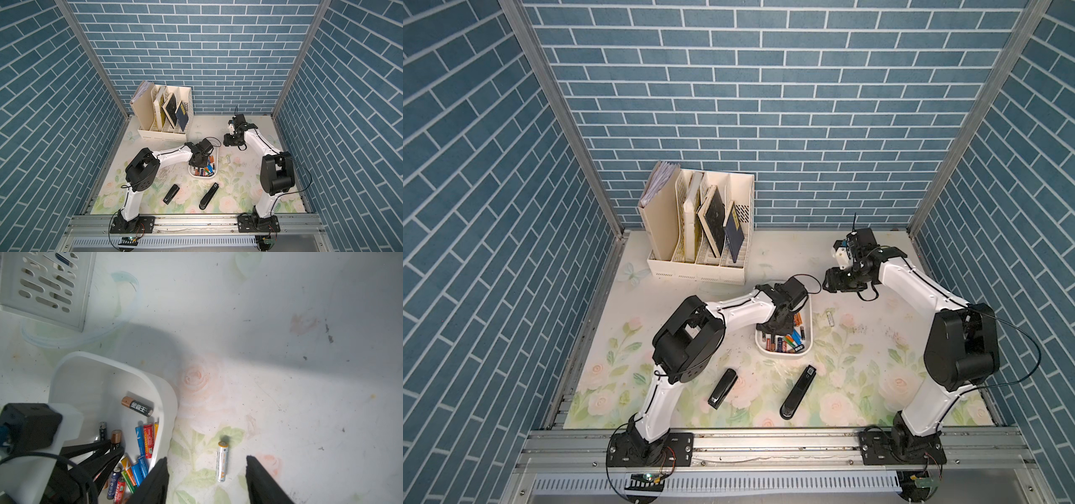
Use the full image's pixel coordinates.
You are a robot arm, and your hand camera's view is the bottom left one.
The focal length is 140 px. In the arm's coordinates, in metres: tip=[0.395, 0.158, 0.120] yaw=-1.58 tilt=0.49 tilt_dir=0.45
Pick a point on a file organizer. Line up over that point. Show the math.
File organizer: at (43, 289)
Spot straight below the gripper: (221, 417)
Offset right in the picture ≈ -0.237 m
Offset up in the picture ≈ 0.165 m
Picture right, in the arm's axes = (cos(yaw), sin(yaw)) = (cos(-1.58), sin(-1.58)) = (-0.009, -1.000)
Picture up, in the arm's axes = (-sin(yaw), cos(yaw)) = (1.000, -0.009)
Move = offset right × picture right + offset up × picture up = -0.237 × (-0.009, -1.000) + 0.165 × (1.000, -0.009) = (0.167, 0.236) m
Target = tip + move = (0.395, 0.158) + (0.167, 0.236) = (0.562, 0.394) m
Distance to move = √(0.167² + 0.236²) = 0.289 m
Already lined up (within 0.02 m)? 0.289 ≥ 0.02, so no
